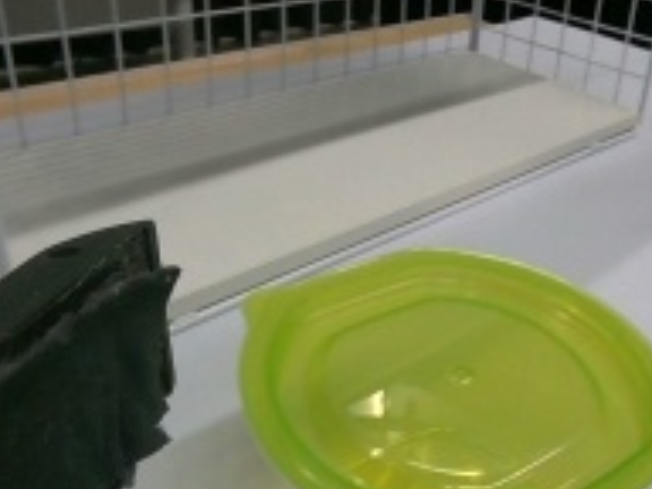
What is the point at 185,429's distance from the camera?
0.248 m

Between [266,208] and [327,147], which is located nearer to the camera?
[266,208]

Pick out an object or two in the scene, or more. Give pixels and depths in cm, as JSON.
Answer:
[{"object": "translucent lime-green lid", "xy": [460, 392], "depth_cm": 17.8}]

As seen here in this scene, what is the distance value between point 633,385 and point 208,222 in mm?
206

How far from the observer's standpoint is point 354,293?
0.208 meters

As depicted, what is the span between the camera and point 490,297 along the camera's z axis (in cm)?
20.9

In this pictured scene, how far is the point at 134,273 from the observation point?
0.086 meters

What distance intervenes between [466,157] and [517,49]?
0.749 feet

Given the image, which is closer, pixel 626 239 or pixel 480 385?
pixel 480 385

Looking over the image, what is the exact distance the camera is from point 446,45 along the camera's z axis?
0.581 meters

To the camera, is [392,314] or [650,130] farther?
[650,130]

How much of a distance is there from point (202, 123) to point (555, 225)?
20.0 centimetres

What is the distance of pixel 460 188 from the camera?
37.3 centimetres

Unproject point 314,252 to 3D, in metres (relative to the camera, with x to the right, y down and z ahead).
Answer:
(-0.004, 0.004, 0.323)

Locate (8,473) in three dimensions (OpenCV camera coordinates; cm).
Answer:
(-2.6, 1.9, 6.8)

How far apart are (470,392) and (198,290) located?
14.1 cm

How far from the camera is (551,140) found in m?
0.424

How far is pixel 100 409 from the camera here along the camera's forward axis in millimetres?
80
